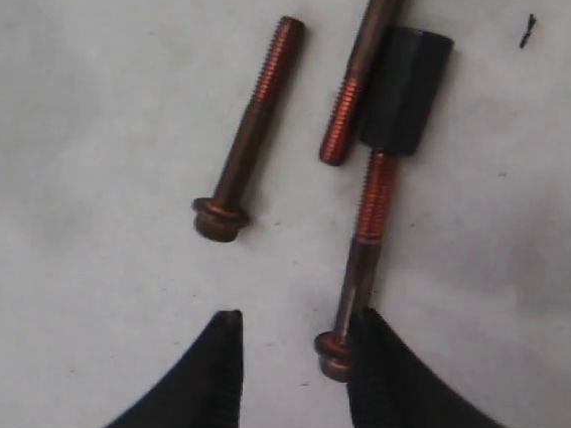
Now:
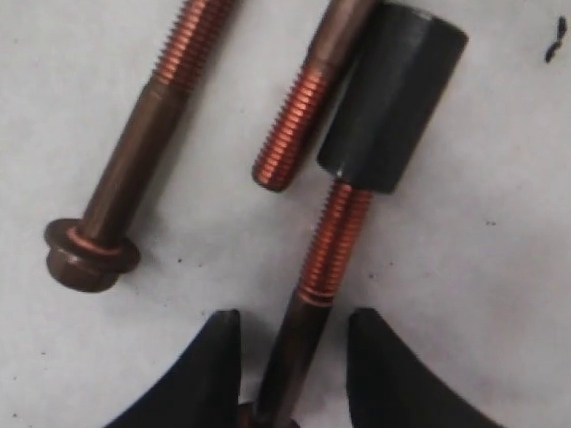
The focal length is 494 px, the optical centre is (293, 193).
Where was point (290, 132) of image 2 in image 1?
[340, 122]
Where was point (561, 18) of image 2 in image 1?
[531, 15]
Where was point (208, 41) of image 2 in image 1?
[284, 71]
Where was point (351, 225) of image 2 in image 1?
[390, 183]
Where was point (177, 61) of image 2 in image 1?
[266, 87]
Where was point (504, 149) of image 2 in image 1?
[503, 118]
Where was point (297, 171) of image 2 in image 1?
[351, 151]
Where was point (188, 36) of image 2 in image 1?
[272, 70]
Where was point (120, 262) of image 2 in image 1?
[238, 222]
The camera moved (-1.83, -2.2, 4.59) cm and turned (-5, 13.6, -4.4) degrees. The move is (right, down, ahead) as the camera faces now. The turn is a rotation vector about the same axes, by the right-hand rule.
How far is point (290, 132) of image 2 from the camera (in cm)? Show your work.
In image 1: (340, 122)
Lens distortion: small
Without the rotation = (340, 122) rotated by (5, -13.6, 4.4) degrees = (229, 76)
Disparity in x = 229 - 290 = -61 px
Pixels from centre = 229 - 293 = -64 px
Depth = (focal length * move right - pixels from centre * move ahead) / disparity = (494 * (-1.83) - (-64) * 4.59) / (-61) = (-904.02 - (-293.76)) / (-61) = -610.26 / (-61) = 10.0 cm
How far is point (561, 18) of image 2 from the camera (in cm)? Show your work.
In image 1: (531, 15)
Lens distortion: small
Without the rotation = (531, 15) rotated by (5, -13.6, 4.4) degrees = (418, -4)
Disparity in x = 418 - 561 = -143 px
Pixels from centre = 418 - 293 = 125 px
Depth = (focal length * move right - pixels from centre * move ahead) / disparity = (494 * (-1.83) - 125 * 4.59) / (-143) = (-904.02 - 573.75) / (-143) = -1477.77 / (-143) = 10.3 cm
